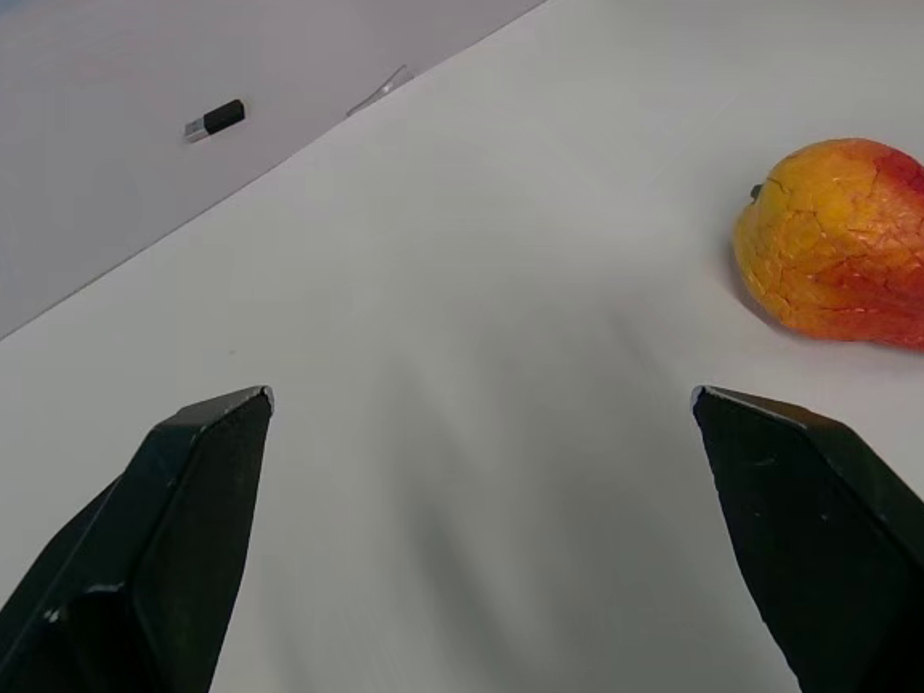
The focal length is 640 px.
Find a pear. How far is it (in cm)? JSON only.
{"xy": [851, 238], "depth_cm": 15.8}
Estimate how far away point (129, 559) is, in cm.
6.1
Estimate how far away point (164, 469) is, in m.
0.071
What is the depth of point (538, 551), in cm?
18.2
